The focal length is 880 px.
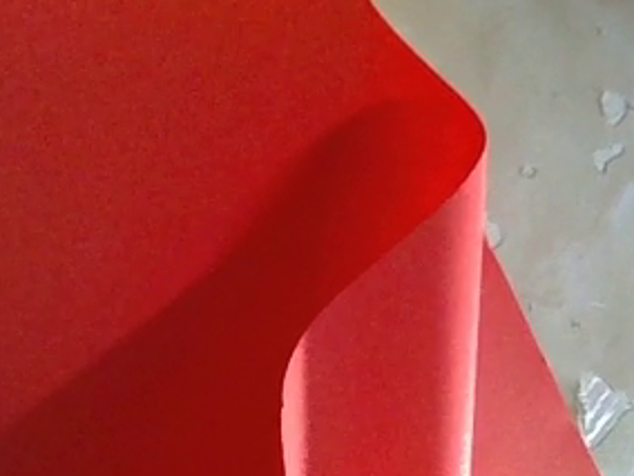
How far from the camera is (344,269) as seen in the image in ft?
0.389

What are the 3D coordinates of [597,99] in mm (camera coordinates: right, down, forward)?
(52, -25, 169)

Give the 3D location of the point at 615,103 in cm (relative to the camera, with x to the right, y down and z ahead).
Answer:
(5.7, -2.5, 17.3)

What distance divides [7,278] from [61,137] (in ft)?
0.055

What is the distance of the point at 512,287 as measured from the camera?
5.79 inches

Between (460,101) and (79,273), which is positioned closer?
(79,273)

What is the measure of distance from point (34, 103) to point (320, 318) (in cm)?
4.3

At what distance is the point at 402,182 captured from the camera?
12.5cm

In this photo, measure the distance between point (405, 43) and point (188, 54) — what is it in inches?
1.50

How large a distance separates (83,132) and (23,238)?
0.014 metres

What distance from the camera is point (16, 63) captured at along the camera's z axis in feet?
0.313

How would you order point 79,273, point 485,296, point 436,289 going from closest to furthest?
point 79,273 → point 436,289 → point 485,296

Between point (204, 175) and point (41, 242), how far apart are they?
0.075ft

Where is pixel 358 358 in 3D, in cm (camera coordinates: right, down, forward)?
(0.5, 1.6, 11.4)

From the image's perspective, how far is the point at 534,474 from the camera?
0.145 metres

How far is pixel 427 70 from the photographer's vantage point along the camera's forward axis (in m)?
0.135

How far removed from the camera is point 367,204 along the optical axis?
122 millimetres

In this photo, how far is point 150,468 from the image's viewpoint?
0.321 feet

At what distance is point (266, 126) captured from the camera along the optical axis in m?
0.116

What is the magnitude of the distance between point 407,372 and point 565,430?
50 mm

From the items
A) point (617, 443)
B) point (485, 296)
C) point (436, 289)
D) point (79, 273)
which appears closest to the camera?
point (79, 273)

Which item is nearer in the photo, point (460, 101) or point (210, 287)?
point (210, 287)

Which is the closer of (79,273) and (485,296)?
(79,273)
